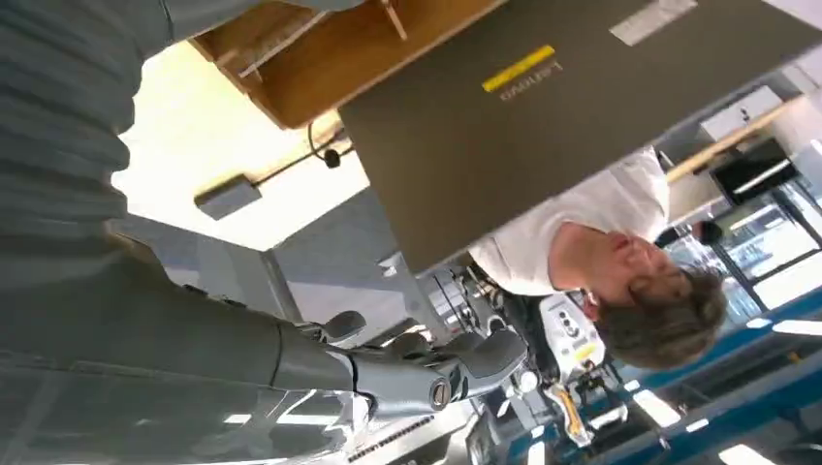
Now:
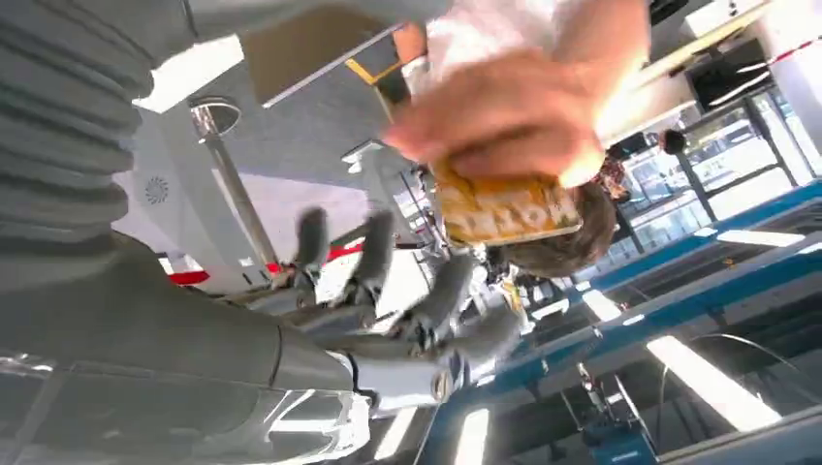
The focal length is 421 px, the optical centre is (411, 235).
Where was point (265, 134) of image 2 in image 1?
[309, 245]
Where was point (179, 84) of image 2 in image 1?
[285, 229]
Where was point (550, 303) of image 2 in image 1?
[607, 410]
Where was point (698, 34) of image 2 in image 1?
[716, 138]
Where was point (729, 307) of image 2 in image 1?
[806, 410]
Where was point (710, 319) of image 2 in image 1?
[785, 424]
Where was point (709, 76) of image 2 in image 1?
[732, 171]
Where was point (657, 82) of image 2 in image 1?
[682, 180]
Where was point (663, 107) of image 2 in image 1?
[693, 202]
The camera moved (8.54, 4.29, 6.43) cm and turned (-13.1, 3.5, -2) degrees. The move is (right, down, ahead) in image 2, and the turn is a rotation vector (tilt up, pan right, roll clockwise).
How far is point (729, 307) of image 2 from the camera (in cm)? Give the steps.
Same point in image 1: (806, 410)
Lens distortion: small
Without the rotation = (806, 410) rotated by (13.1, -3.5, 2) degrees = (733, 311)
Shift in x = 733 − 729 = 4 px, too small to triangulate
Depth ≈ 348.5 cm
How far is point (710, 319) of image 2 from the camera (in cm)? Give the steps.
Same point in image 1: (785, 424)
Lens distortion: small
Without the rotation = (785, 424) rotated by (13.1, -3.5, 2) degrees = (713, 322)
Shift in x = 713 − 710 = 3 px, too small to triangulate
Depth ≈ 349.2 cm
